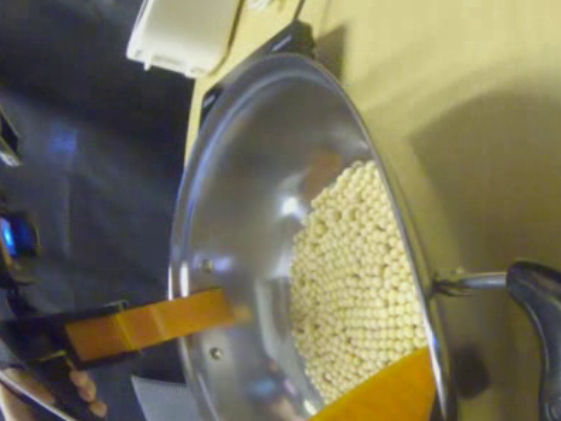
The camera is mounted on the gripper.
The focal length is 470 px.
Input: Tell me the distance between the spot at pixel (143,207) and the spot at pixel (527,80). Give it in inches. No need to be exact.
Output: 38 in.
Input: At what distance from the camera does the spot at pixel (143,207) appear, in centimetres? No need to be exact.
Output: 107 cm.
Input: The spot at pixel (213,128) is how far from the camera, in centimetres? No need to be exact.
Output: 32 cm.
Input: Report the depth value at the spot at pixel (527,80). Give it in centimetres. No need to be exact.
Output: 24 cm.
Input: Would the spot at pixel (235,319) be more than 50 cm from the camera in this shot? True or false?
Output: False.
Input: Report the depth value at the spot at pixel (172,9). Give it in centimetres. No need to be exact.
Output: 70 cm.
